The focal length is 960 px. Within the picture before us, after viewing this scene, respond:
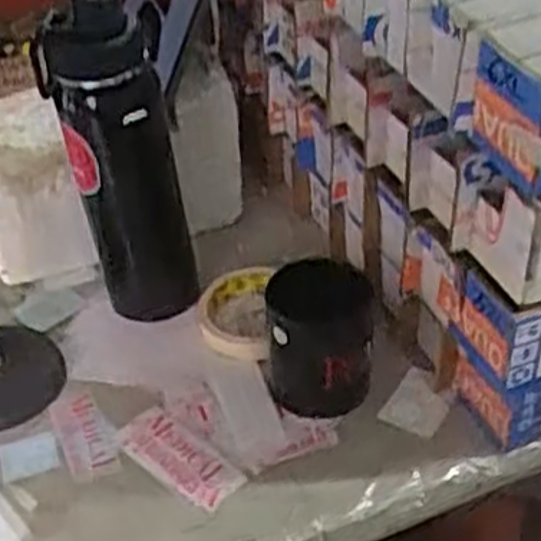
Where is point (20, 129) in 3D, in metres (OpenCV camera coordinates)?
(-0.223, -0.124, 0.900)

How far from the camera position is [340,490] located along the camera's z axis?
0.691 metres

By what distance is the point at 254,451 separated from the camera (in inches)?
28.88

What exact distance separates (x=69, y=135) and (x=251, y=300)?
0.211 metres

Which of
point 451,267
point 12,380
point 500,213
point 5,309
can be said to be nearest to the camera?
point 500,213

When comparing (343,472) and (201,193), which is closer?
(343,472)

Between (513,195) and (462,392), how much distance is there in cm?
23.4

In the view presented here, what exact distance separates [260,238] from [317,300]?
288 mm

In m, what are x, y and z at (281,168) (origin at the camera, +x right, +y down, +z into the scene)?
(0.012, -0.101, 0.981)

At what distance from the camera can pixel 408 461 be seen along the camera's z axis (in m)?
0.704

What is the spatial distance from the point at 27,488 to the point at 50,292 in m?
0.221

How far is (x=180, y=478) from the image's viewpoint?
28.11 inches

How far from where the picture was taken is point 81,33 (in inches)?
26.80

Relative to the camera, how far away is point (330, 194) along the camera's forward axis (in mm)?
821

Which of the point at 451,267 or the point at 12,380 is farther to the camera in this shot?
the point at 12,380

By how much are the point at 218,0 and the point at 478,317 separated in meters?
0.394

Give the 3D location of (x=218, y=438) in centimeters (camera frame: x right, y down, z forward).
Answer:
(-4.0, 13.1, 74.5)

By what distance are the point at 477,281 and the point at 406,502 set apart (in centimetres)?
17.9

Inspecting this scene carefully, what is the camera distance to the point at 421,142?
63.7 centimetres

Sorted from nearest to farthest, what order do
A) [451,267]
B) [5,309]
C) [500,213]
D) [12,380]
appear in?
[500,213], [451,267], [12,380], [5,309]

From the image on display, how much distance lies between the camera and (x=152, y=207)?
84.9 centimetres

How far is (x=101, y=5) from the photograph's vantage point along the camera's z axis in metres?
0.684

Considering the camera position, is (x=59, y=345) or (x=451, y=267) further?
(x=59, y=345)
